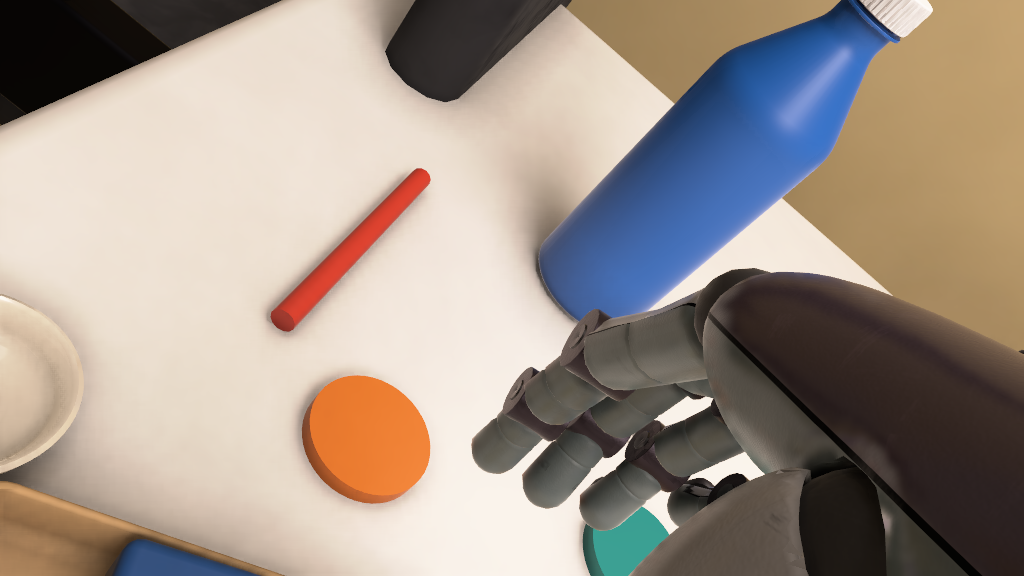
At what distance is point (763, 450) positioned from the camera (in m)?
0.10

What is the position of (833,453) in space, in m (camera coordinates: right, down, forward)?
(0.034, 0.017, 0.085)

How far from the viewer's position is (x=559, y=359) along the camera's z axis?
0.622ft

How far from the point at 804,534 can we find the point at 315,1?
0.52 m

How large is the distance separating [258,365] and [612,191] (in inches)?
8.39

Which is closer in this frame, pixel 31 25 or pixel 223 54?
pixel 223 54

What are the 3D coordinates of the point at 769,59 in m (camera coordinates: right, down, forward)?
(0.123, -0.109, 0.385)

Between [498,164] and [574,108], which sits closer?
[498,164]

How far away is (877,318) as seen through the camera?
3.77 inches

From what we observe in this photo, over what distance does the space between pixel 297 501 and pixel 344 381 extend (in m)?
0.06

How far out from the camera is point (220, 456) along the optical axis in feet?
1.00

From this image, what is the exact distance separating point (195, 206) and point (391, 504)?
0.16 m

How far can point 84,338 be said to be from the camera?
0.30 m

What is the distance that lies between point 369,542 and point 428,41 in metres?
0.32

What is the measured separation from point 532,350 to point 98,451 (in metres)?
0.23

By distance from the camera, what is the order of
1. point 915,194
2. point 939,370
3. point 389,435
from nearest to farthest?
point 939,370, point 389,435, point 915,194

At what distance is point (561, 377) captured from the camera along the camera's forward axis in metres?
0.19

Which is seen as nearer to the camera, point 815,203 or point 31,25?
point 31,25

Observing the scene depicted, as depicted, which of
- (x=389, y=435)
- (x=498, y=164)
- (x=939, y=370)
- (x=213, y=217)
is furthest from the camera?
(x=498, y=164)

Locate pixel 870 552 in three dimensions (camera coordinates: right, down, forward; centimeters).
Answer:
(3.3, 2.4, 7.4)

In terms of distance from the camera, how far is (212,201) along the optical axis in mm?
376

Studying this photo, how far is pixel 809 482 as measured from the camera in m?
0.09

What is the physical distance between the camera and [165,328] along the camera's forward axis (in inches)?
12.69
